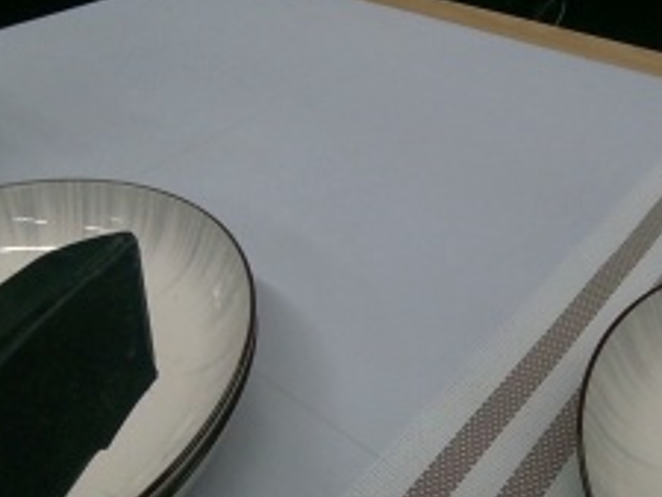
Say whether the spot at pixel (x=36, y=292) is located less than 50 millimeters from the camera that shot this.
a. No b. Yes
a.
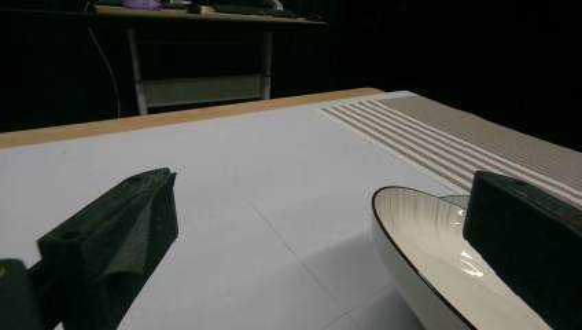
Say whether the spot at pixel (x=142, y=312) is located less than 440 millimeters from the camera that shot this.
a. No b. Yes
b.
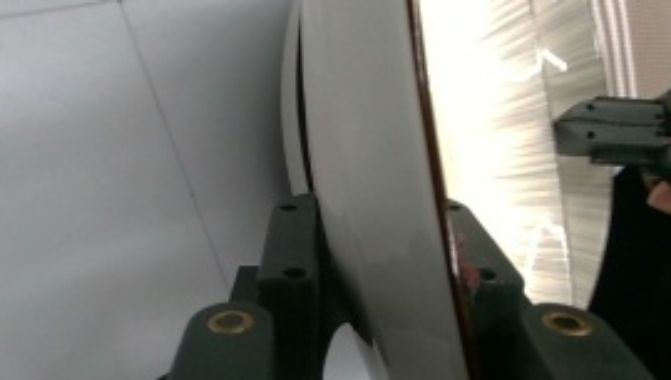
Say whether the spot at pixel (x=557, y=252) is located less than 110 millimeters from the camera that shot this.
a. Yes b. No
b.
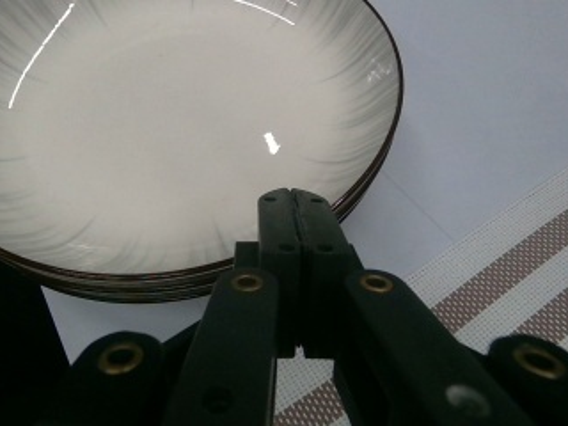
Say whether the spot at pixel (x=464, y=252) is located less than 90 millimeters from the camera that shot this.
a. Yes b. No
b.
